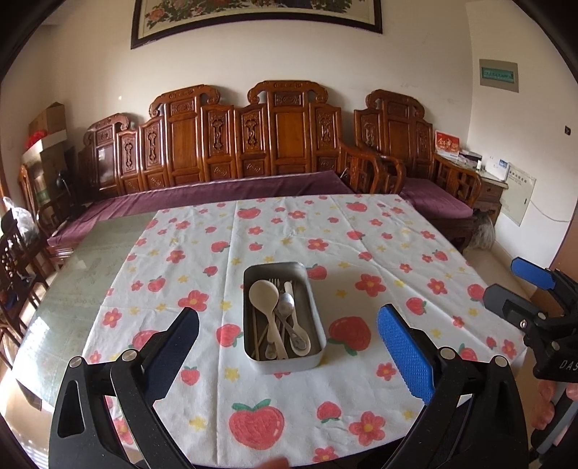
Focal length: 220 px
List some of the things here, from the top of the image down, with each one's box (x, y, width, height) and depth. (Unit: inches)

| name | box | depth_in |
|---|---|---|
| carved wooden armchair | [354, 89, 128, 162] | 47.3 |
| strawberry print tablecloth | [83, 195, 441, 272] | 21.8 |
| metal tray | [243, 262, 84, 112] | 16.1 |
| metal fork | [265, 279, 15, 81] | 12.9 |
| white plastic spoon | [249, 280, 39, 79] | 15.9 |
| white plastic spoon | [284, 281, 27, 75] | 14.5 |
| metal spoon | [277, 282, 34, 74] | 15.4 |
| metal spoon | [275, 293, 32, 58] | 15.4 |

